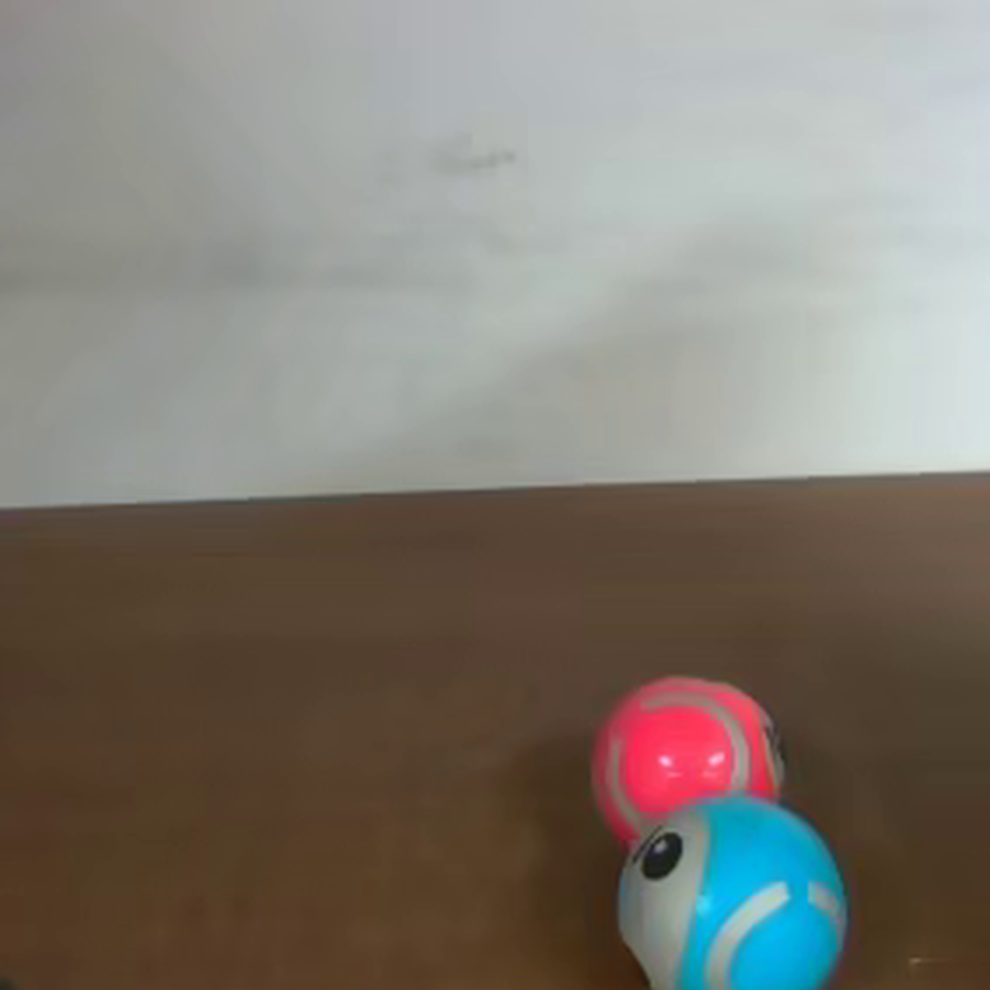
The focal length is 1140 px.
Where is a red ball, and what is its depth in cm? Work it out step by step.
Pixel: (690, 736)
Edges: (596, 777), (770, 723)
Size in the image = √((770 − 596)² + (777 − 723)²) = 182 px
True size ≈ 5.4 cm
Depth = focal length × true size ÷ size in the image = 1140 × 5.4 ÷ 182 = 33.8 cm
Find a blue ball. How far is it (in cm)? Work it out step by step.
Pixel: (729, 904)
Edges: (639, 961), (833, 864)
Size in the image = √((833 − 639)² + (961 − 864)²) = 217 px
True size ≈ 5.4 cm
Depth = focal length × true size ÷ size in the image = 1140 × 5.4 ÷ 217 = 28.4 cm
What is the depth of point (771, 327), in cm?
58.9
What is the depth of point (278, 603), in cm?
51.9
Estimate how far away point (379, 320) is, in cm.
58.3
